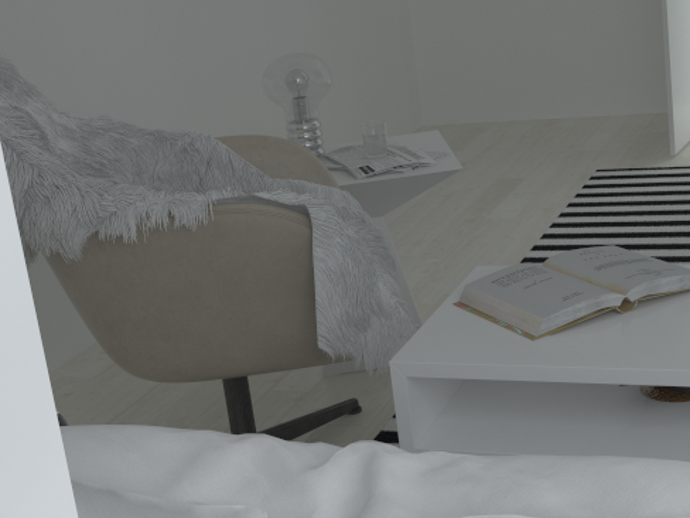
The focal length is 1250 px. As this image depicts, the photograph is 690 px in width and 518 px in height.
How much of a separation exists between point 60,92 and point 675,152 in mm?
2546

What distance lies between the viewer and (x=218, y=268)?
2.27m

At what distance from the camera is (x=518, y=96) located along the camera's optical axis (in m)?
6.10

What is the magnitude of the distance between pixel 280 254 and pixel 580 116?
4.01 m

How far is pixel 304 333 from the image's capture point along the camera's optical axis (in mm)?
2370

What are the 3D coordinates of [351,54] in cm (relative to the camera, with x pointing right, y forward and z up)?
(3, 550, 90)

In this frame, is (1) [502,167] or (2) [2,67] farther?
(1) [502,167]

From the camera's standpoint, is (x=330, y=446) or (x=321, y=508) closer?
(x=321, y=508)

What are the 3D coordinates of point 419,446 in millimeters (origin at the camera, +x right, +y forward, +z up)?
(110, 1870, -279)

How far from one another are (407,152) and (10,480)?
2828 millimetres

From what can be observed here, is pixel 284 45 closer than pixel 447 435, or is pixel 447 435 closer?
pixel 447 435

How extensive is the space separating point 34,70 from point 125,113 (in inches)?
17.8

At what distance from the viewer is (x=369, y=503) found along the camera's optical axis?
689 mm

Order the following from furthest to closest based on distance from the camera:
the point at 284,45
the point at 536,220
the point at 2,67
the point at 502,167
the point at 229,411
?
the point at 502,167 → the point at 284,45 → the point at 536,220 → the point at 229,411 → the point at 2,67

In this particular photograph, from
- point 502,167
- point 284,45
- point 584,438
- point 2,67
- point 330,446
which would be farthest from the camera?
point 502,167

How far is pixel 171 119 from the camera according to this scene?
412 centimetres

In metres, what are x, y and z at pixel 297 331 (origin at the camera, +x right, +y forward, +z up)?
(-0.09, 2.37, -0.14)

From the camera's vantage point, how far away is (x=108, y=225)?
2214mm

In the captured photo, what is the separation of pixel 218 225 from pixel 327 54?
10.3 feet

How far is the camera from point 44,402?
35 cm

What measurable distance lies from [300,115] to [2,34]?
0.83 m

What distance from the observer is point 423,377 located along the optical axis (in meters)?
1.82

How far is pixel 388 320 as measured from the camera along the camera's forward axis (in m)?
2.34
